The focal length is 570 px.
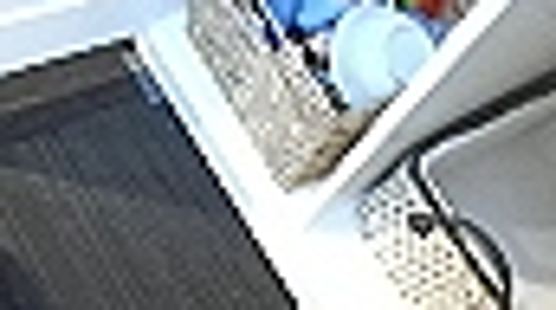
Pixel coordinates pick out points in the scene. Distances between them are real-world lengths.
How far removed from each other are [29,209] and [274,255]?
1.163 ft

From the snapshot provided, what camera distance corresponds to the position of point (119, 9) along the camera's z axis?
828 mm

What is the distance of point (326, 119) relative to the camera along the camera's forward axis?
655 millimetres

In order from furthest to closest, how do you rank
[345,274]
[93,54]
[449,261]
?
[93,54]
[345,274]
[449,261]

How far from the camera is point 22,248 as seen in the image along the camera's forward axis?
774 mm

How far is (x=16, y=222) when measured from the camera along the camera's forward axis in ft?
2.586

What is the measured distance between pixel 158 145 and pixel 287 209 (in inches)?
9.41

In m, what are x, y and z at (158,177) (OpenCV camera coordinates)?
(-0.182, 0.036, 0.872)

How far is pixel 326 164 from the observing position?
2.480ft

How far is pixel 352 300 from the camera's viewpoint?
2.569 feet

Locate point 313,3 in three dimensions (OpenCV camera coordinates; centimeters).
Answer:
(5.1, -21.1, 81.6)

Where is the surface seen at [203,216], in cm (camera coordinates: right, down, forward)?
(-11.3, 9.5, 86.1)

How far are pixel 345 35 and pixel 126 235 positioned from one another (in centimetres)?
42.7

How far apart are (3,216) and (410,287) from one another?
0.574 m

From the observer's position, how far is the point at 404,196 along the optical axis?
2.318 ft

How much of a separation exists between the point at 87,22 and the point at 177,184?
26.1cm

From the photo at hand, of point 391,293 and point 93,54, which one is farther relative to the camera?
point 93,54

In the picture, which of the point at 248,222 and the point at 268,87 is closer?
the point at 268,87

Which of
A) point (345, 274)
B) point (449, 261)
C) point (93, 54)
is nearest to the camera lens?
point (449, 261)

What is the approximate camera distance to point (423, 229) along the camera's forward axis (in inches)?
27.29

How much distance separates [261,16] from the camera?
73.7 cm

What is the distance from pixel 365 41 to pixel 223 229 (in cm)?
34.7

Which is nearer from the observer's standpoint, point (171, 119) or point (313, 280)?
point (313, 280)
